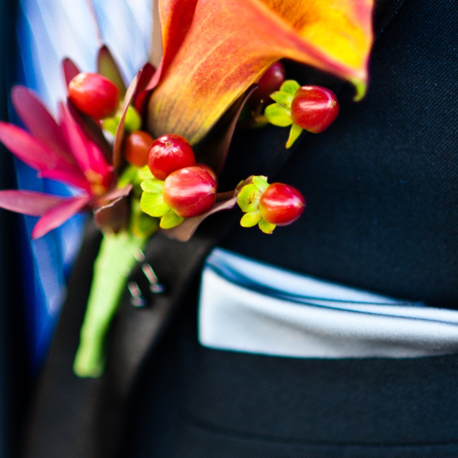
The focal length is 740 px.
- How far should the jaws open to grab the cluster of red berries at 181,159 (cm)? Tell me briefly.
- About 6.1 centimetres across.
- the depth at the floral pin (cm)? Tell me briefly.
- 17.5 centimetres.
